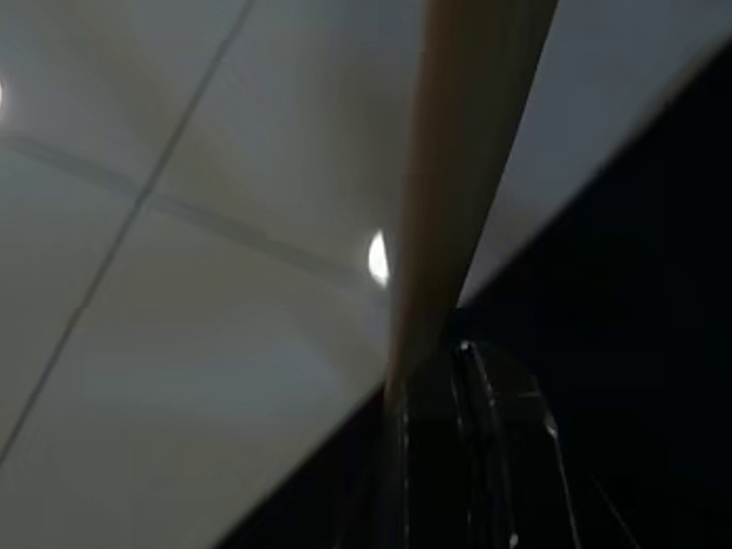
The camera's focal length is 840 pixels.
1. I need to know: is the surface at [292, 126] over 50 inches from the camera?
no
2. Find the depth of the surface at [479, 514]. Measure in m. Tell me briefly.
The distance between the lens and the surface at [479, 514] is 0.074 metres.
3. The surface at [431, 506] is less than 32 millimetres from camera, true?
no
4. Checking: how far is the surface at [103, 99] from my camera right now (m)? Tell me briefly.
The range from the camera to the surface at [103, 99] is 0.859 metres.
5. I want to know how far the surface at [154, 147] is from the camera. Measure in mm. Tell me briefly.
The camera sees the surface at [154, 147] at a depth of 832 millimetres.
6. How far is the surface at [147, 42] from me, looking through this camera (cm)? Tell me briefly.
From the lens, the surface at [147, 42] is about 86.6 centimetres away.
